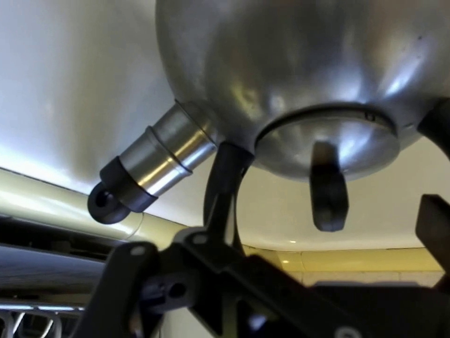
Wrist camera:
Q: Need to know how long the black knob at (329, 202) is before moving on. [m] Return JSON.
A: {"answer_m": 0.043}
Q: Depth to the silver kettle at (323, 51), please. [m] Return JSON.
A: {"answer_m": 0.134}
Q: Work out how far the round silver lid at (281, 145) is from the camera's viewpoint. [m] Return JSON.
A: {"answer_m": 0.162}
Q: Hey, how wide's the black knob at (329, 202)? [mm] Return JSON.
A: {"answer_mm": 17}
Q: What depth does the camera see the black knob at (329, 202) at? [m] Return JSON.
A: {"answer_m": 0.160}
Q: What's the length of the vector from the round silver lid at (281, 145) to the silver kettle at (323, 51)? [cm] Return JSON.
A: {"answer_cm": 4.7}
